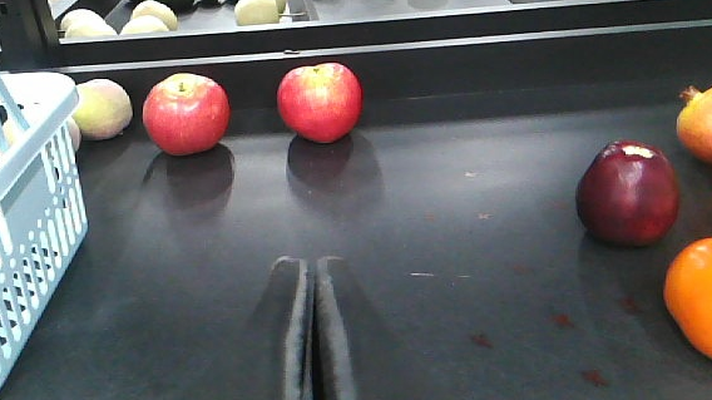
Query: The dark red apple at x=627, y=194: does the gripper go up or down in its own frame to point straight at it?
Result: down
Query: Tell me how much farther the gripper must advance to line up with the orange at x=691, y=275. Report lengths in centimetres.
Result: approx. 25.5 centimetres
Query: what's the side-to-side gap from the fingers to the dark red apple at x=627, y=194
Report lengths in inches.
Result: right by 10.0 inches
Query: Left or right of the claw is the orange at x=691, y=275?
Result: right
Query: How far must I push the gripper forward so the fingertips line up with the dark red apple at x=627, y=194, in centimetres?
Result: approx. 34.3 centimetres
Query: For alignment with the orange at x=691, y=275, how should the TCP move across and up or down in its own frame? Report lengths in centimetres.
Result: right by 25.8 centimetres, then down by 15.7 centimetres
